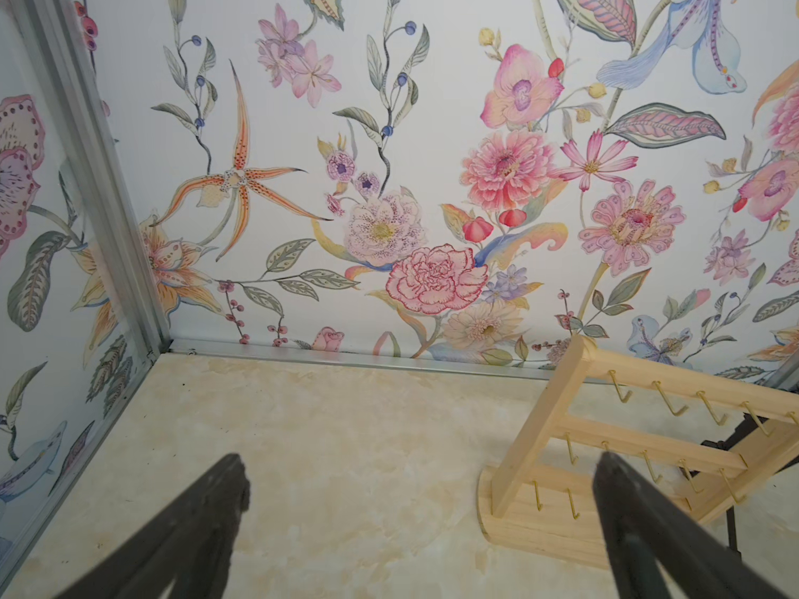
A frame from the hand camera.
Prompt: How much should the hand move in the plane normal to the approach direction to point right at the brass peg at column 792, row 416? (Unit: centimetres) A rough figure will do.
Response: Right 32 centimetres / down 15 centimetres

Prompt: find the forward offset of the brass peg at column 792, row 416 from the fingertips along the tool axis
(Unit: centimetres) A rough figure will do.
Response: 16 centimetres

